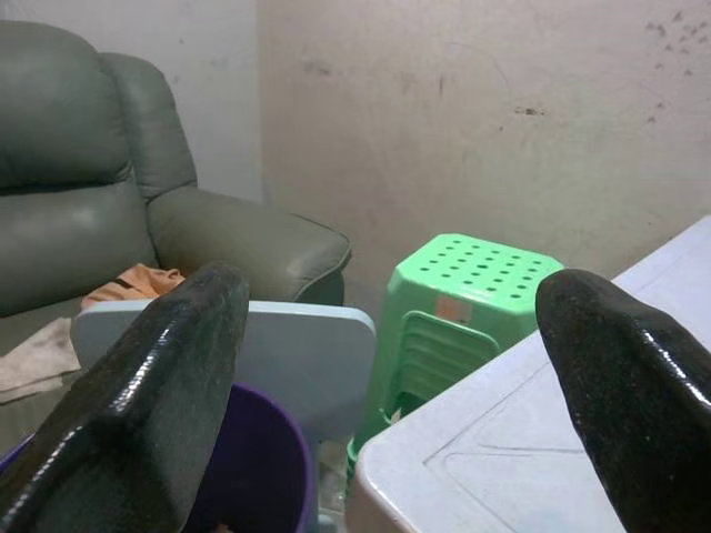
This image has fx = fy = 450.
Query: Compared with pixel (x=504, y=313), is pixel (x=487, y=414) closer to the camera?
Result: Yep.
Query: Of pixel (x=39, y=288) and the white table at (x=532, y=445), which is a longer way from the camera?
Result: Pixel (x=39, y=288).
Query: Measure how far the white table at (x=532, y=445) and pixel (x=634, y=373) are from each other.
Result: Around 19.4 centimeters.
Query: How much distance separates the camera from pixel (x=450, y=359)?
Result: Around 73.6 centimeters.
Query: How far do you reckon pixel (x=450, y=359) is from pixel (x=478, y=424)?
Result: Around 50.0 centimeters.
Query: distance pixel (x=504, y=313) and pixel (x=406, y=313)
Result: Around 16.3 centimeters.
